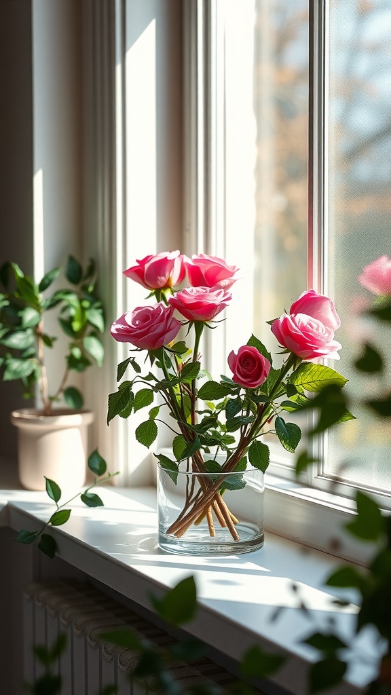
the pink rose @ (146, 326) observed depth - 1.35 m
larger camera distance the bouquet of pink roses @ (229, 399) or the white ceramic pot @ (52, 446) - the white ceramic pot
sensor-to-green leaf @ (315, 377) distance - 1.35 m
